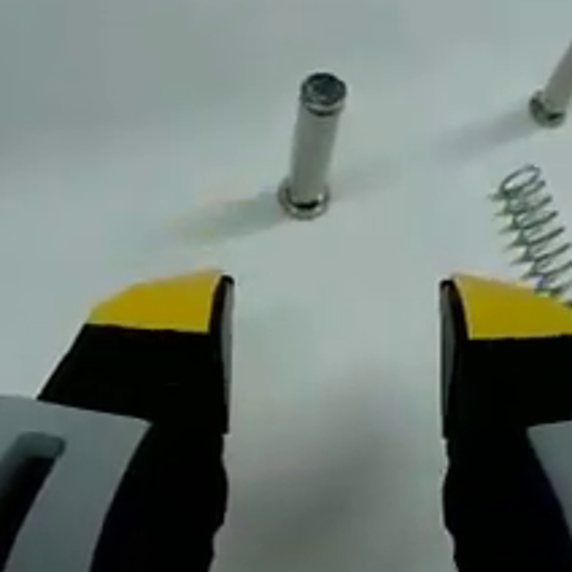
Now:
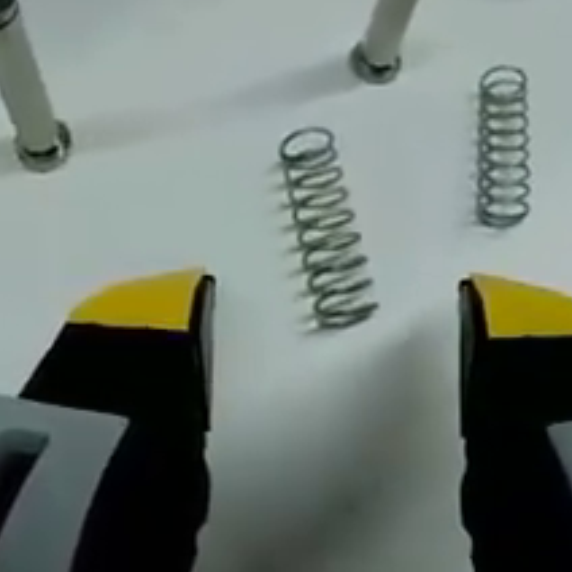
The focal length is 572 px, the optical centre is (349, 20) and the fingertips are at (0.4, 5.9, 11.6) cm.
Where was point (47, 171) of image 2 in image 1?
[311, 219]
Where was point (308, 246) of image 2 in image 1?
[535, 257]
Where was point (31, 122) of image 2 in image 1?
[308, 177]
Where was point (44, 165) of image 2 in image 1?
[308, 215]
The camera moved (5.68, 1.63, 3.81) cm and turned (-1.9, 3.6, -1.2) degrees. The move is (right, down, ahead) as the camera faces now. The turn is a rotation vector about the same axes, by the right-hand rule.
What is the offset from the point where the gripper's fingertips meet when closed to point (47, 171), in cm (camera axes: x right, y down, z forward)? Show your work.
Match in image 1: (311, 219)
Lens distortion: too large to triangulate
Estimated depth ≈ 13.7 cm
Right of the camera ≈ -8.3 cm
Down from the camera ≈ 4.1 cm
From the fingertips = (right, down, depth) − fingertips = (-8.3, 4.1, 13.7) − (0.4, 5.9, 11.6) = (-8.7, -1.8, 2.1) cm
Between the fingers? no
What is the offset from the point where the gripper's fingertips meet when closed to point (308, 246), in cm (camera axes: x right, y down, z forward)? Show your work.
Match in image 1: (535, 257)
Lens distortion: too large to triangulate
Estimated depth ≈ 14.0 cm
Right of the camera ≈ -1.0 cm
Down from the camera ≈ 5.9 cm
From the fingertips = (right, down, depth) − fingertips = (-1.0, 5.9, 14.0) − (0.4, 5.9, 11.6) = (-1.4, 0.0, 2.4) cm
Between the fingers? no
